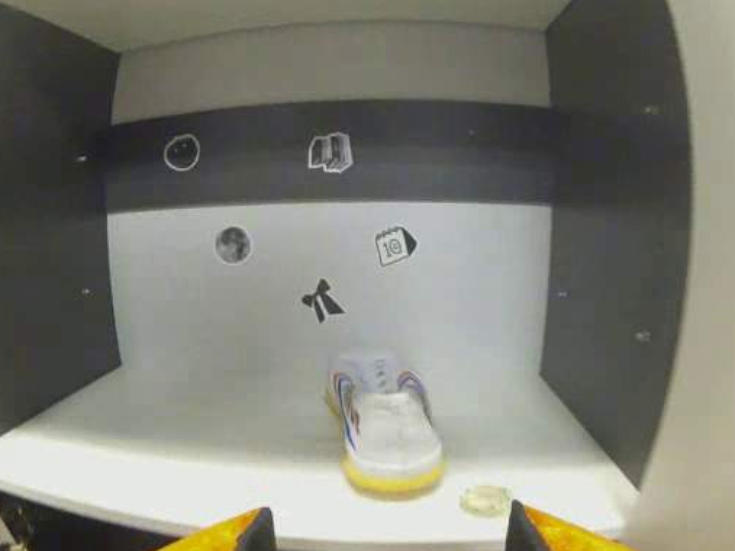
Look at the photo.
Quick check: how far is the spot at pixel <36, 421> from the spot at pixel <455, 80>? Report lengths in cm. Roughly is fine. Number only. 57
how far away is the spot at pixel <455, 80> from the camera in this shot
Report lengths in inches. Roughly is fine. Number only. 18
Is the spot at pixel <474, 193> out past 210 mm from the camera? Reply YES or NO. YES
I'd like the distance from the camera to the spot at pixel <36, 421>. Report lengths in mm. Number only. 325
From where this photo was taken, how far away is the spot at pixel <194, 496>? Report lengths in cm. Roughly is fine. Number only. 24
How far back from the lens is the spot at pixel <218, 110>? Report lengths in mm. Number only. 462
